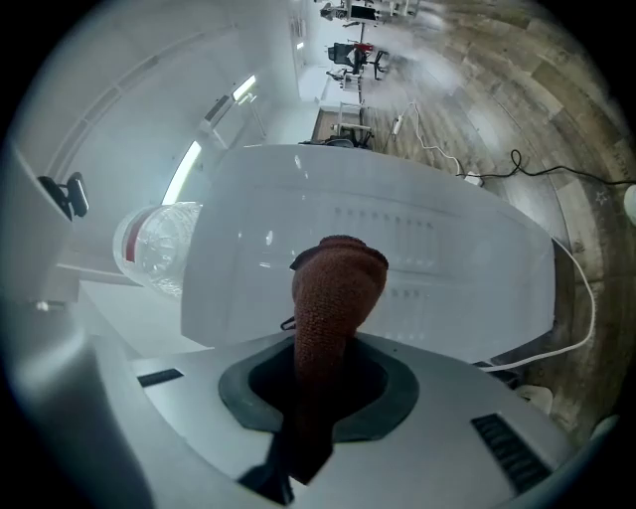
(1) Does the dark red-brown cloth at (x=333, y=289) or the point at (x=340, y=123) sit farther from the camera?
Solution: point at (x=340, y=123)
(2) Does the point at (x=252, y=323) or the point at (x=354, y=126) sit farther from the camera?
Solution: point at (x=354, y=126)
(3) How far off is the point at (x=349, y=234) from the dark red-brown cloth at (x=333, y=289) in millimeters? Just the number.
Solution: 90
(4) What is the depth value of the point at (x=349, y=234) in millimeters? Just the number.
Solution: 154
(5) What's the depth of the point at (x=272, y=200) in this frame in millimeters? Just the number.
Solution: 160
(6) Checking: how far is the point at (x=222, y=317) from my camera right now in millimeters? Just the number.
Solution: 139
